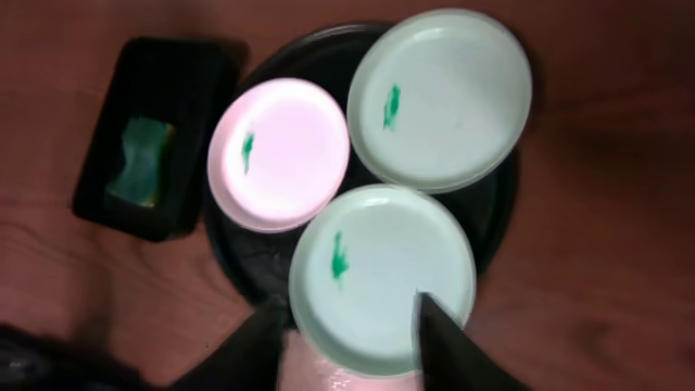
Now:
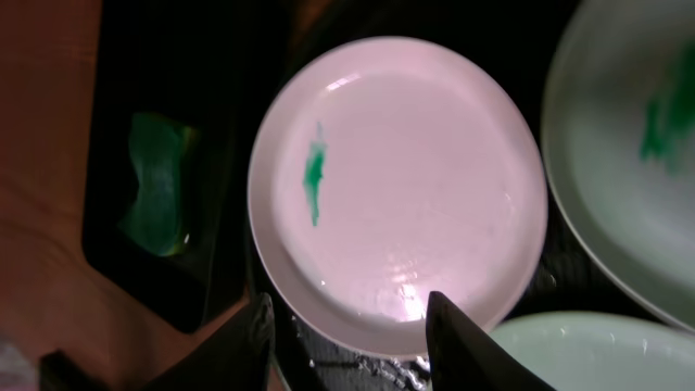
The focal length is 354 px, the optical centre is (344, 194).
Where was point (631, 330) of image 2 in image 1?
[380, 192]
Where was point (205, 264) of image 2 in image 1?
[169, 212]
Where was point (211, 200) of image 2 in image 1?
[178, 170]
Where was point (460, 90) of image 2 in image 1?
[317, 103]
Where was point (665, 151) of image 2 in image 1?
[389, 125]
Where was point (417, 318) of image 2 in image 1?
[298, 213]
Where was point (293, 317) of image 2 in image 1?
[228, 229]
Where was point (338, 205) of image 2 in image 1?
[259, 163]
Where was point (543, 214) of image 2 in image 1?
[347, 149]
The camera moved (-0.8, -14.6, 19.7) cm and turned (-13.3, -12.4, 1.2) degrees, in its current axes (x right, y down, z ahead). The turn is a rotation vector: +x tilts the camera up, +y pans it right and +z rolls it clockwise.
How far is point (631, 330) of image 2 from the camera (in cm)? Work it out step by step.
Same point in image 1: (380, 192)
Lens distortion: small
Without the rotation = (380, 192) rotated by (13.3, 12.4, -1.2) degrees = (462, 104)
Shift in y = 104 − 330 = -226 px
Pixels from centre = 104 − 194 = -90 px
Depth = (focal length × move down − pixels from centre × move ahead) / shift = (354 × (-14.6) − (-90) × 19.7) / (-226) = (-5168.4 − (-1773)) / (-226) = -3395.4 / (-226) = 15.0 cm
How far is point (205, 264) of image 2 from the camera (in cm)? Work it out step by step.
Same point in image 1: (169, 212)
Lens distortion: small
Without the rotation = (169, 212) rotated by (13.3, 12.4, -1.2) degrees = (254, 133)
Shift in y = 133 − 264 = -131 px
Pixels from centre = 133 − 194 = -61 px
Depth = (focal length × move down − pixels from centre × move ahead) / shift = (354 × (-14.6) − (-61) × 19.7) / (-131) = (-5168.4 − (-1201.7)) / (-131) = -3966.7 / (-131) = 30.3 cm
